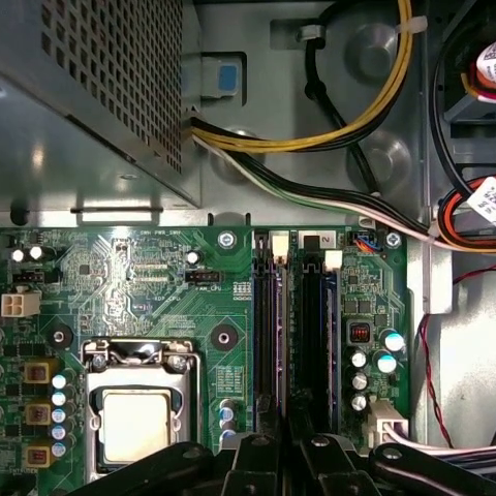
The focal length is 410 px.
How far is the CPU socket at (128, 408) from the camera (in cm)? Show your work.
Physical size ≈ 5.0 cm
Edge pixels: (84, 410), (200, 405)
Size in the image = sqrt((200 - 84)^2 + (410 - 405)^2) = 116 px
Distance from the camera = focal length * physical size / size in the image = 410 * 5.0 / 116 = 17.7 cm
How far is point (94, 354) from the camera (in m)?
0.181
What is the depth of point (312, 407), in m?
0.163
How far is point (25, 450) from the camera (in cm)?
18.2
